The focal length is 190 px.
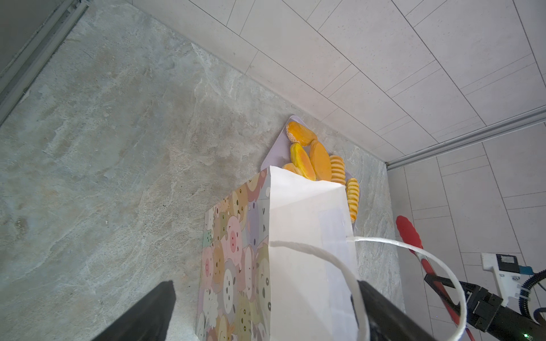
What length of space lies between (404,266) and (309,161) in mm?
646

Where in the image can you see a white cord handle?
(325, 256)

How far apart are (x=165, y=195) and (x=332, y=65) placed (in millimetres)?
567

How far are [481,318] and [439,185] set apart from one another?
1.937ft

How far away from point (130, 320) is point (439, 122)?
3.172 feet

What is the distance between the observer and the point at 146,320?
0.069 meters

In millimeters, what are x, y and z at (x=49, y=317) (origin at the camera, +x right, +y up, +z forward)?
(-296, -176, 259)

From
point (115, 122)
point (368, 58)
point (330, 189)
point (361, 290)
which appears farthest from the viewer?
point (368, 58)

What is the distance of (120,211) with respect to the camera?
1.086ft

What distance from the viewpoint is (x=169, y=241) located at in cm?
35.9

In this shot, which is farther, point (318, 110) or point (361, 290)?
point (318, 110)

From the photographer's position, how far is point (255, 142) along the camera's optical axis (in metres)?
0.534

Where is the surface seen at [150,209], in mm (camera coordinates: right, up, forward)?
(-213, -52, 356)

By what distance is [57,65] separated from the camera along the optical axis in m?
0.336

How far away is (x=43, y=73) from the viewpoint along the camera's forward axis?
0.322 meters

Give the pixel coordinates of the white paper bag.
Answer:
[304, 236]

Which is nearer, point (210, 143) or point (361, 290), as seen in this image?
point (361, 290)

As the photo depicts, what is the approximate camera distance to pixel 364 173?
31.87 inches

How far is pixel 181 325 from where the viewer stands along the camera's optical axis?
33.5 centimetres
